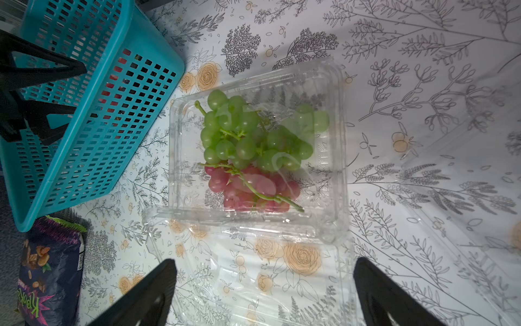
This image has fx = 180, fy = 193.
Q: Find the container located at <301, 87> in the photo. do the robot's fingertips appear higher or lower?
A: Lower.
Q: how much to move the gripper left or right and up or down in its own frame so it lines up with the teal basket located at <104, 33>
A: Left: 28.4 centimetres, then up: 13.7 centimetres.
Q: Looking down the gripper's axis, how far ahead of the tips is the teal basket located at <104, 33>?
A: 31.9 centimetres.
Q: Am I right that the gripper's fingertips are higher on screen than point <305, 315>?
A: Yes.
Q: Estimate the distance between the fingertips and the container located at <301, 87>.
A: 17.4 centimetres.
